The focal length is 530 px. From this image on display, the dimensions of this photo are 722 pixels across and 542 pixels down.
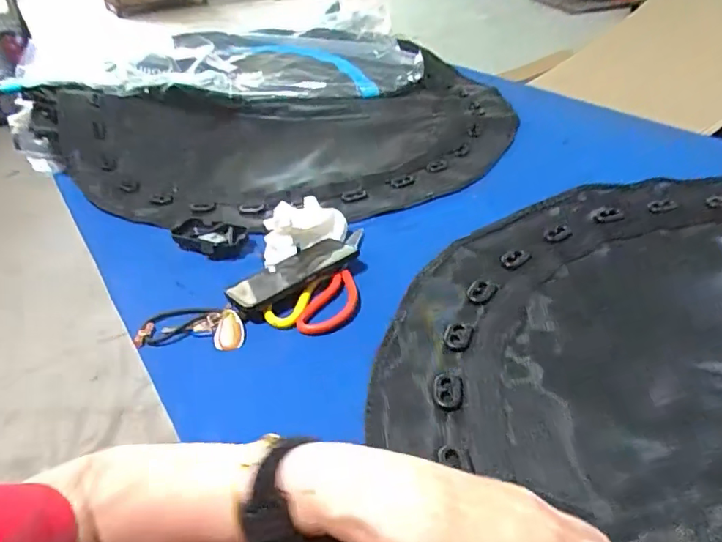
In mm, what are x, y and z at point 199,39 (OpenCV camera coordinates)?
(-439, -630, 1431)

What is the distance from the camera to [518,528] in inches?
9.38

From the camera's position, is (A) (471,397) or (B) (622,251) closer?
(A) (471,397)

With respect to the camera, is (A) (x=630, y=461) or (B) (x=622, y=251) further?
(B) (x=622, y=251)

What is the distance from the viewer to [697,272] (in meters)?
0.637

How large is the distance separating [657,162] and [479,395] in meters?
0.779

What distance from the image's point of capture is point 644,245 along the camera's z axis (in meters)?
0.683

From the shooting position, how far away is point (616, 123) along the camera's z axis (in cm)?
107.7

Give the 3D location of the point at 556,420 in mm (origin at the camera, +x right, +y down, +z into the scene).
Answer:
(174, 133, 470)

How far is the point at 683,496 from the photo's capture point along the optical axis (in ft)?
1.308

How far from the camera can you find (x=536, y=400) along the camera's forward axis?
19.21 inches

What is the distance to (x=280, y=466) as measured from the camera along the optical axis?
277 mm

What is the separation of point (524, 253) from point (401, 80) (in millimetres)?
678

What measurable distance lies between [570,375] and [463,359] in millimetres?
101

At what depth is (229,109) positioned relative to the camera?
3.648 feet

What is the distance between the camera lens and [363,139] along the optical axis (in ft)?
3.435

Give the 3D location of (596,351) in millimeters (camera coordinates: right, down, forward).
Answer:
(230, 79, 514)

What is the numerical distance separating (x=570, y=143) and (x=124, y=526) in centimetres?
99.4

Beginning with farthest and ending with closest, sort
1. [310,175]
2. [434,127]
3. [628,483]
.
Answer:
[434,127]
[310,175]
[628,483]

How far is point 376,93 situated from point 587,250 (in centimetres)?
68.6

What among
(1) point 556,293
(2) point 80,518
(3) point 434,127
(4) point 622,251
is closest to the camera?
(2) point 80,518

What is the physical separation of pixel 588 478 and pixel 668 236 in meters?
0.413
